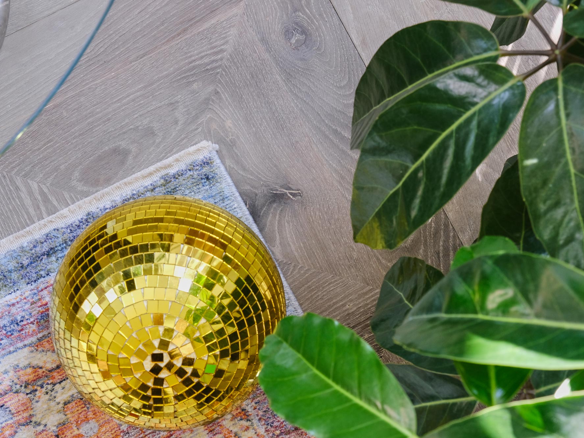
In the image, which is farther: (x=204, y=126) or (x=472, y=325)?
(x=204, y=126)

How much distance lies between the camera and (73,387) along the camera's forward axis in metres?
1.02

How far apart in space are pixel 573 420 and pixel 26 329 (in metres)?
0.99

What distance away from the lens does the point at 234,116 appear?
110cm

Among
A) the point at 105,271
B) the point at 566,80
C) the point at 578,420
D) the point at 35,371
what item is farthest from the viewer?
the point at 35,371

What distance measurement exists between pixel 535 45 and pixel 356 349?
98 centimetres

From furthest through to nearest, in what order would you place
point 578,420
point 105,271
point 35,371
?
point 35,371 > point 105,271 > point 578,420

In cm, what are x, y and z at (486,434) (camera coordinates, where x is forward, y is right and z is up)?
(38, 15, -16)

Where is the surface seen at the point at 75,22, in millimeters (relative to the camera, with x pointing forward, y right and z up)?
(555, -238, 217)

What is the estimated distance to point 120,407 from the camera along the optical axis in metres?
0.69

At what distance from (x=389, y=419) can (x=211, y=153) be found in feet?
2.50

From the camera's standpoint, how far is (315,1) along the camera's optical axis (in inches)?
44.5

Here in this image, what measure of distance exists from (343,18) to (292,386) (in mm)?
909

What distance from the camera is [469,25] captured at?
0.53 metres

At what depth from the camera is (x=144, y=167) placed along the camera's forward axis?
1.08m

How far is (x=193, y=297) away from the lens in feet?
2.06

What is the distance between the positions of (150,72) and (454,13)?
693mm

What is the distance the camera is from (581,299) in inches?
15.8

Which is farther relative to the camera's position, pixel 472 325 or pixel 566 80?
pixel 566 80

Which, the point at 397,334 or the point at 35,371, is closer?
the point at 397,334

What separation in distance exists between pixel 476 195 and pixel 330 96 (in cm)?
39

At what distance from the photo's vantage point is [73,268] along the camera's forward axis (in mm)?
666

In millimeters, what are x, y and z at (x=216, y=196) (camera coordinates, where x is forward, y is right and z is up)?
(1078, -162, 49)
